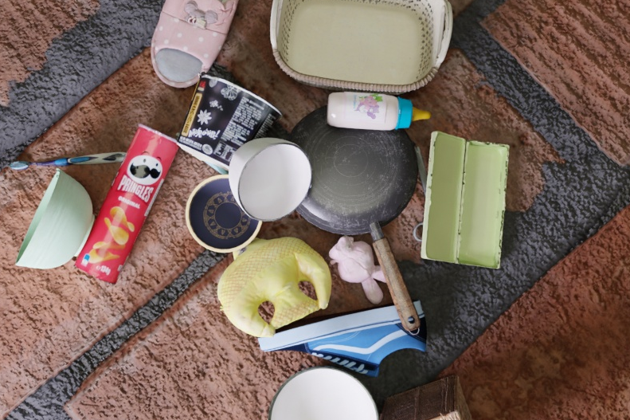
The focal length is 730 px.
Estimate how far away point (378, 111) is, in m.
1.006
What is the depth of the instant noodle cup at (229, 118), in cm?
106.0
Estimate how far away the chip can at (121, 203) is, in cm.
108.8
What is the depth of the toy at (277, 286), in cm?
105.2
